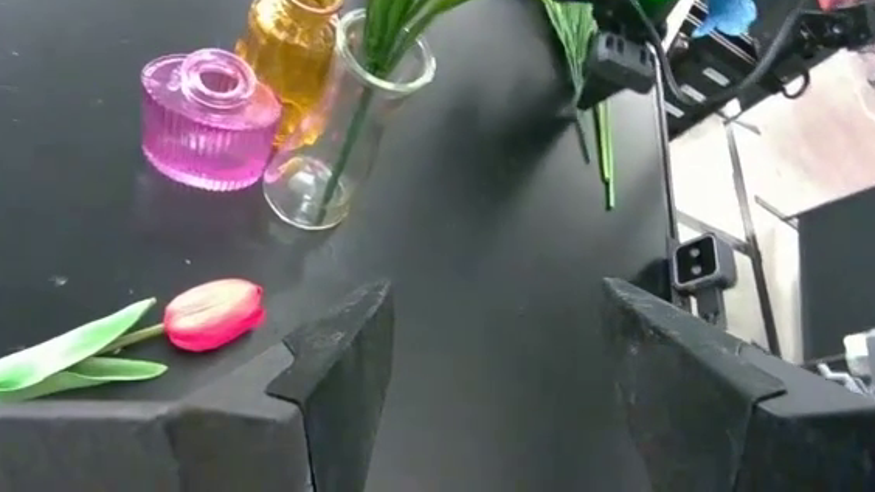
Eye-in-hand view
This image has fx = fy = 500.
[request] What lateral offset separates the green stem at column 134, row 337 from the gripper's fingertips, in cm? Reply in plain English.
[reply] The side offset from the fingertips to the green stem at column 134, row 337 works out to 17.7 cm to the left.
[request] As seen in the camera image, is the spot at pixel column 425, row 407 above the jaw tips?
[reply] No.
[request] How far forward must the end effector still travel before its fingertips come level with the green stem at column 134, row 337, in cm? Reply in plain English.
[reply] The fingertips would come level with the green stem at column 134, row 337 after a forward move of 12.3 cm.
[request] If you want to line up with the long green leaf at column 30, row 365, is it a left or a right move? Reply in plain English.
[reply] To line up with the long green leaf at column 30, row 365, the gripper must shift left.
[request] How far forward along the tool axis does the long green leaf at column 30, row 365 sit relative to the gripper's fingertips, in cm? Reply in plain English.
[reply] The along-axis distance from the fingertips to the long green leaf at column 30, row 365 works out to 8.9 cm.
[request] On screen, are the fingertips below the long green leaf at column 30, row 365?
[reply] No.
